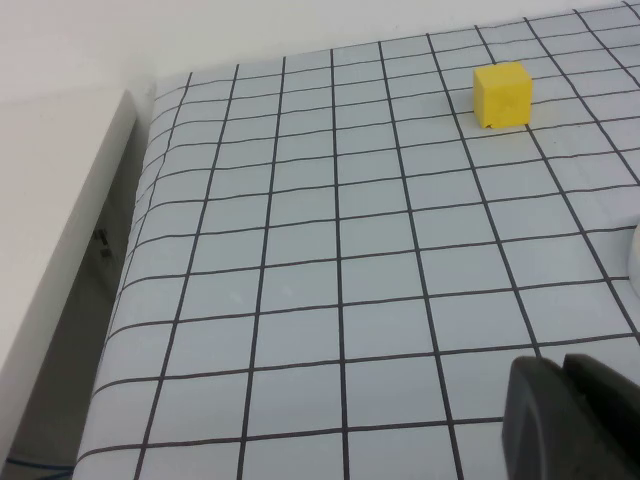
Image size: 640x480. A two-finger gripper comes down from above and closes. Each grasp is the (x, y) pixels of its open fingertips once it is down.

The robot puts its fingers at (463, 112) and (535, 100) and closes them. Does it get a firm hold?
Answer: Yes

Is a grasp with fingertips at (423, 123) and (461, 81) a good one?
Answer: No

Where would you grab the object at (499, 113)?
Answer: [[461, 113], [538, 102]]

